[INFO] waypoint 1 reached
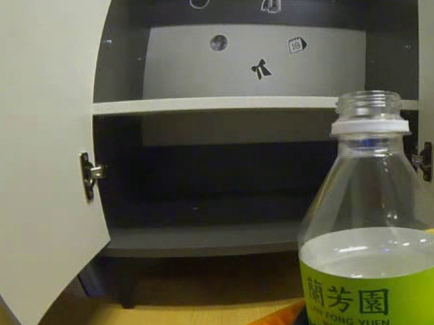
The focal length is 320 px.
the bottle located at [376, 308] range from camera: 8.2 cm
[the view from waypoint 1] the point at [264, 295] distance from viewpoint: 45.5 cm
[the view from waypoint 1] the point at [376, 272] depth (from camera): 8.3 cm
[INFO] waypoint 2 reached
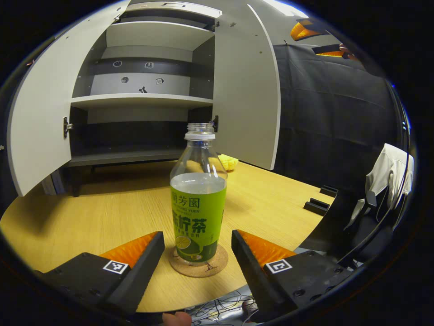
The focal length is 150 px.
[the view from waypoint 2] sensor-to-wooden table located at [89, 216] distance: 22.3 cm
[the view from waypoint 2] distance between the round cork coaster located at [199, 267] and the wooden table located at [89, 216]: 28.8 cm
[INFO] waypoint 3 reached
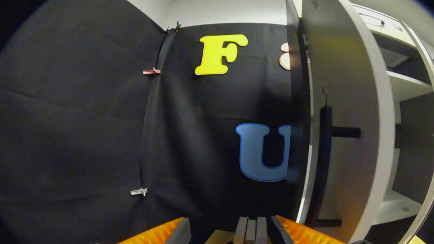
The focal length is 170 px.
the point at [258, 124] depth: 85.1 cm
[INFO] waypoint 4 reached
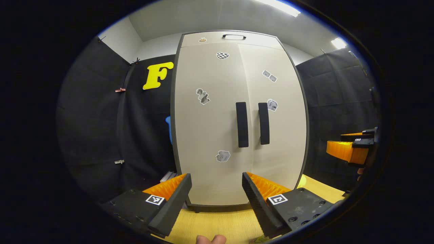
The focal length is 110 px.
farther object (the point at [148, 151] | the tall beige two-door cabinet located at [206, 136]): The point at [148, 151]
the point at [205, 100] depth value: 34.3 cm
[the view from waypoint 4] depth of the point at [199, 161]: 34.9 cm
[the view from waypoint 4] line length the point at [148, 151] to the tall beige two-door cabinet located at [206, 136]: 77.1 cm
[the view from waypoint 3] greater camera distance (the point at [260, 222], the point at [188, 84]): The point at [188, 84]
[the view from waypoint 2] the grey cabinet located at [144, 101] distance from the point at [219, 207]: 44.9 cm
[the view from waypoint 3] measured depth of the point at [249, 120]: 86.2 cm
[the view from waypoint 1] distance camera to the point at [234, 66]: 65.5 cm
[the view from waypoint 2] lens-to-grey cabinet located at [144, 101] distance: 39.9 cm
